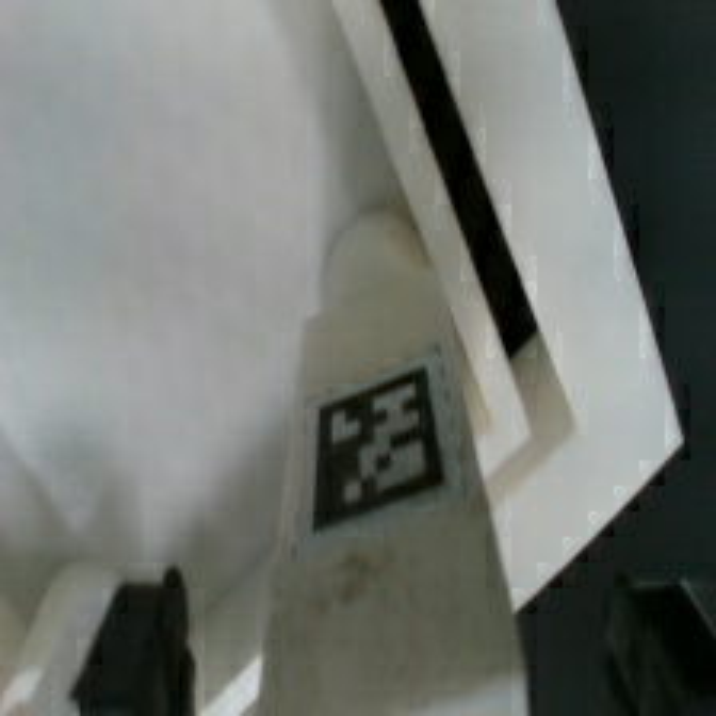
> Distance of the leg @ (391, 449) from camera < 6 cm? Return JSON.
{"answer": false}
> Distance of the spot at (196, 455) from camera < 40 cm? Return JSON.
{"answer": true}
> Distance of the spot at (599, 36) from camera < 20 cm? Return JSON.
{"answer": true}
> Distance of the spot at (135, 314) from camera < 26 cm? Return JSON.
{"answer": true}
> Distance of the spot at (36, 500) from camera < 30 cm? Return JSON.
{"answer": true}
